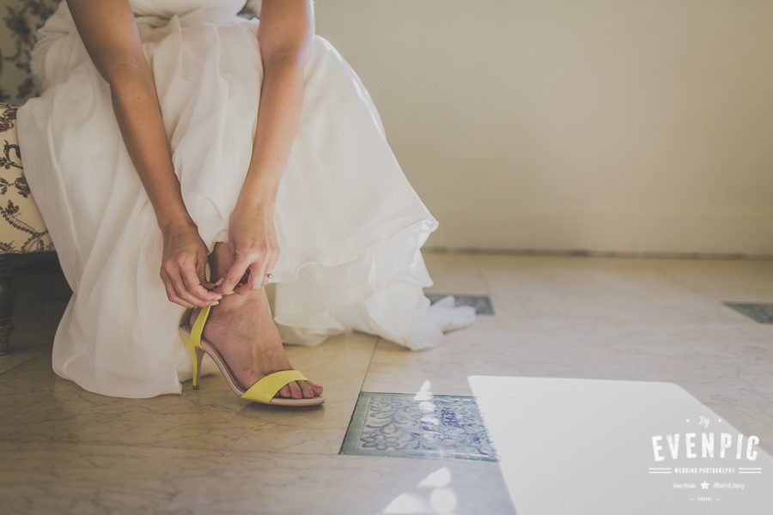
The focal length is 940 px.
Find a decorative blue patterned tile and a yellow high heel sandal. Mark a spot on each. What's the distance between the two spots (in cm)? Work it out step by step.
Decorative blue patterned tile: pixel (418, 427), depth ~ 123.4 cm
Yellow high heel sandal: pixel (255, 390), depth ~ 127.9 cm
Gap across the image ~ 22.4 cm
Depth gap = 127.9 - 123.4 = 4.5 cm
Straight-line distance = sqrt(gap across the image**2 + depth gap**2) = sqrt(22.4**2 + 4.5**2) = 22.8 cm
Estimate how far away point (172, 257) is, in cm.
126.8
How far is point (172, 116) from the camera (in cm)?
139.7
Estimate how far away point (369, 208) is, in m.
1.449
